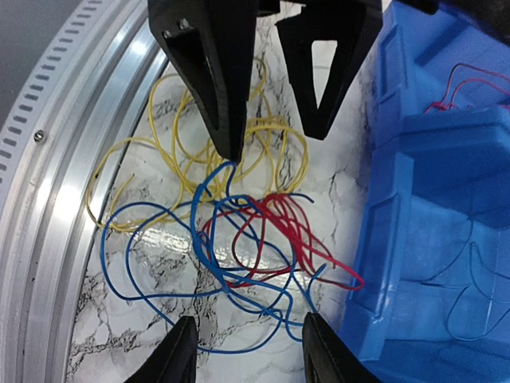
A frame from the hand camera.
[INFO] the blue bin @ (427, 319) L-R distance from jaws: 0.16 m right
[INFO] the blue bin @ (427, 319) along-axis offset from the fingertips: 0.06 m
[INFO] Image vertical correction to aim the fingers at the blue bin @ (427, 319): down
